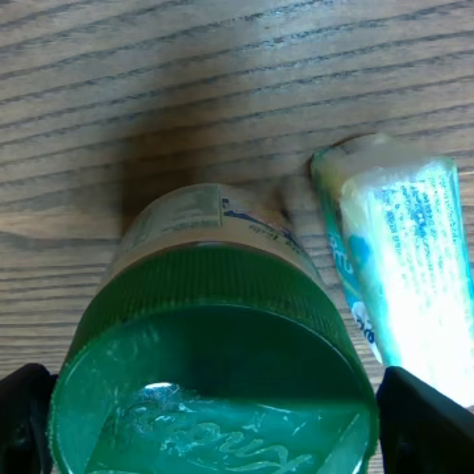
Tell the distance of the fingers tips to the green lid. 0.020m
